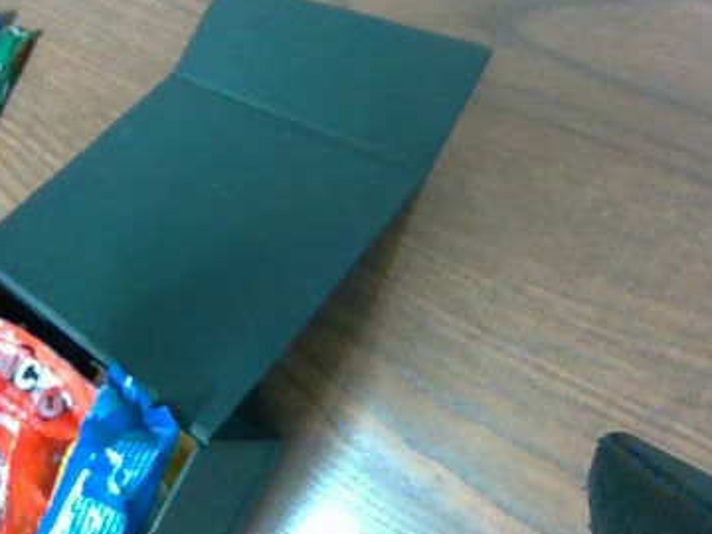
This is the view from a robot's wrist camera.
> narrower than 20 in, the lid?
yes
